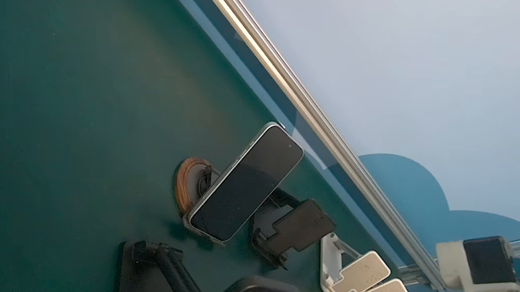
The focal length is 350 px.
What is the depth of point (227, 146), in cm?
51.7
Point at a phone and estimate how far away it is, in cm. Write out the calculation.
Pixel: (242, 187)
Edges: (201, 234), (289, 136)
Apparent size = √((289 − 201)² + (234 − 136)²) = 132 px
Physical size ≈ 14.3 cm
Depth = focal length × physical size / apparent size = 350 × 14.3 / 132 = 37.9 cm
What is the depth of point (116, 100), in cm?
39.2
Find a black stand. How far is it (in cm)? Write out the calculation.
Pixel: (281, 231)
Edges: (256, 253), (314, 201)
Apparent size = √((314 − 256)² + (253 − 201)²) = 78 px
Physical size ≈ 10.3 cm
Depth = focal length × physical size / apparent size = 350 × 10.3 / 78 = 46.2 cm
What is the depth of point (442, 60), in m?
0.580
